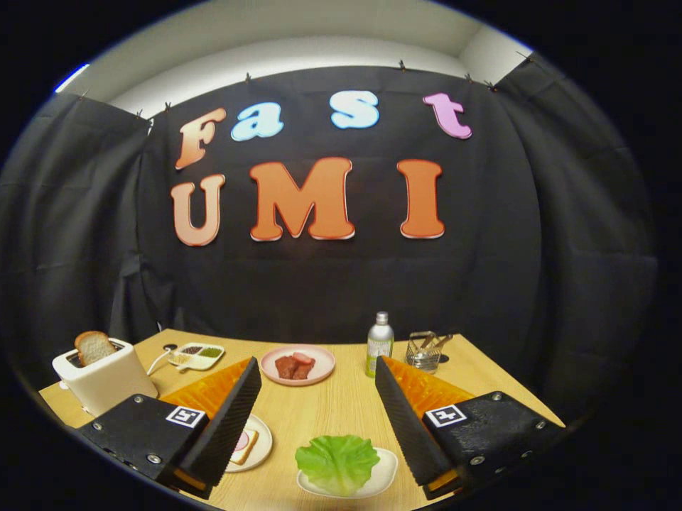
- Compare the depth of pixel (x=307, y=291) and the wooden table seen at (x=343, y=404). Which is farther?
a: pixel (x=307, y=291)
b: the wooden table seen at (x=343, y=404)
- a
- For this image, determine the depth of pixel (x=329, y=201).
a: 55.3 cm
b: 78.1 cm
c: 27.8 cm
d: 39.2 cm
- b
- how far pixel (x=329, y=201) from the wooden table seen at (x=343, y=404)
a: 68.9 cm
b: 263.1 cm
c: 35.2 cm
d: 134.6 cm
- a
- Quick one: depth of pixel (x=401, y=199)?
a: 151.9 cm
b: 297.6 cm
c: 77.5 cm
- c
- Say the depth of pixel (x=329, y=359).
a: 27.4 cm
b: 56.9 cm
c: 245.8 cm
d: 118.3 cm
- b
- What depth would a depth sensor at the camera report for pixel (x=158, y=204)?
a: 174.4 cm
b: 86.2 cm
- b
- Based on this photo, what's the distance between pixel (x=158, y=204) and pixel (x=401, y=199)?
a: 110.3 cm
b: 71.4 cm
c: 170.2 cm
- a
